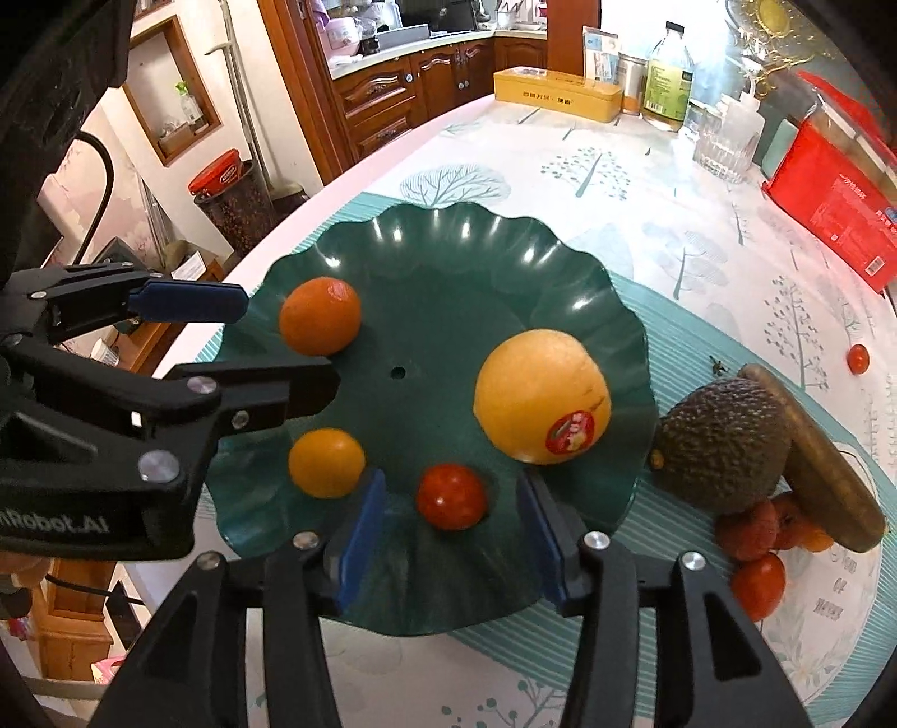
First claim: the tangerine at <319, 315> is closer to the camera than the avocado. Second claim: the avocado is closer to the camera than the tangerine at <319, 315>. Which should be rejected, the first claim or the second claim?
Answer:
the first claim
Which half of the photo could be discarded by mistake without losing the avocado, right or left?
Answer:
left
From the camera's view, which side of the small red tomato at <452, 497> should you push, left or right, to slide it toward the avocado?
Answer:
left
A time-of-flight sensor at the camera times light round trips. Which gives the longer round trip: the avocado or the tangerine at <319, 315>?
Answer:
the tangerine
